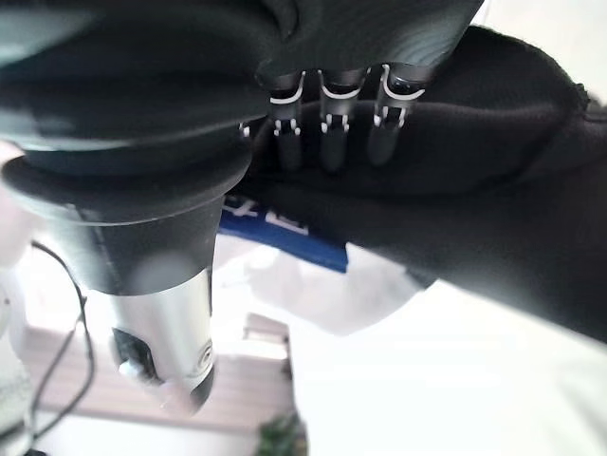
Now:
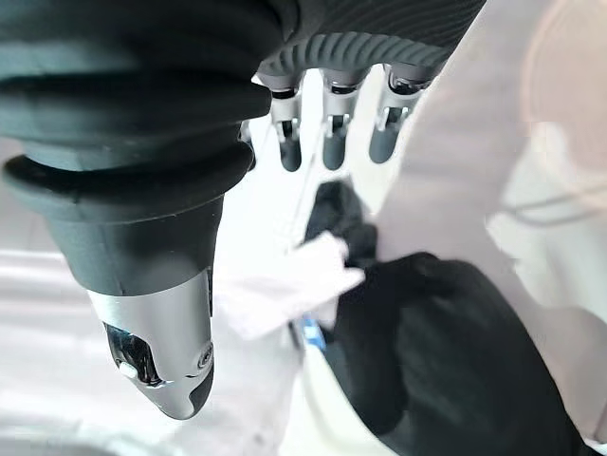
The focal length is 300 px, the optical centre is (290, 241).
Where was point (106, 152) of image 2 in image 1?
on the gripper
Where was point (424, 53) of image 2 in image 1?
on the gripper
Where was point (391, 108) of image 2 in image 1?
on the gripper
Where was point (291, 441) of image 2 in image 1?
[446, 355]
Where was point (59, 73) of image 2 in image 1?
on the gripper
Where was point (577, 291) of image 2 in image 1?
out of view
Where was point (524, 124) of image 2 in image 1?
out of view
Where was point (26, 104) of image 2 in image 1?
on the gripper
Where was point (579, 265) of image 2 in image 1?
out of view
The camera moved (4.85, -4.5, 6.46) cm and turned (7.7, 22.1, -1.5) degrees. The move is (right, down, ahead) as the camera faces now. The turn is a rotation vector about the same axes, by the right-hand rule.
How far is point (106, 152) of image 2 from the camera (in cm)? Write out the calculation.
In image 1: it moves with the camera, so can't triangulate
Depth by eye ≈ 4.7 cm
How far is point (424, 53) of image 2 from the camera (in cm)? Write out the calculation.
In image 1: it moves with the camera, so can't triangulate
Depth by eye ≈ 9.4 cm
